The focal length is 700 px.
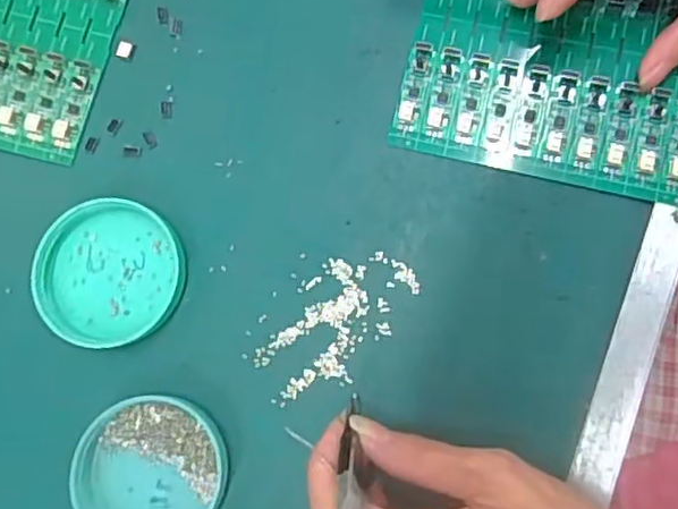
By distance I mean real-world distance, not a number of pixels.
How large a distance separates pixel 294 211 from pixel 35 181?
12.8 centimetres

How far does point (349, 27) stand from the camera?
0.346m

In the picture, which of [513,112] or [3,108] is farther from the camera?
[3,108]

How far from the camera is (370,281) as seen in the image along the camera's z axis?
1.068 feet

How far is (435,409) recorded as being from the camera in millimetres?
316

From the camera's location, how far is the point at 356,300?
1.067 feet

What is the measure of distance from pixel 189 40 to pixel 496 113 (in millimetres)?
157

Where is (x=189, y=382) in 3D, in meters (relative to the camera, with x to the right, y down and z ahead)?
(-0.067, 0.057, 0.333)

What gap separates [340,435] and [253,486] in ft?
0.218

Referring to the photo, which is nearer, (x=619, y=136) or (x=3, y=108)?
(x=619, y=136)

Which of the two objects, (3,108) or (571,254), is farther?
(3,108)

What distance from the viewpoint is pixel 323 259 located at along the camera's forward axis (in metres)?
0.330

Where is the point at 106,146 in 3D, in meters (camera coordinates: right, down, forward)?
(-0.113, -0.053, 0.352)

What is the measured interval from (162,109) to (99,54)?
0.146 ft

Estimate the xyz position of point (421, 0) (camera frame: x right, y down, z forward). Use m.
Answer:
(0.041, -0.126, 0.338)

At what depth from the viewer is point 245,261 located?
0.336m

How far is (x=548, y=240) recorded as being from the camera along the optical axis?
31.6 cm

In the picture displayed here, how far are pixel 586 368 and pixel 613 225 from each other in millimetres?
66

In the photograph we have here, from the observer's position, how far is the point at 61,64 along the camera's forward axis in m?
0.353

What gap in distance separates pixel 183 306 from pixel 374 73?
143 mm

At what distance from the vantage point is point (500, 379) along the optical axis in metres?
0.314
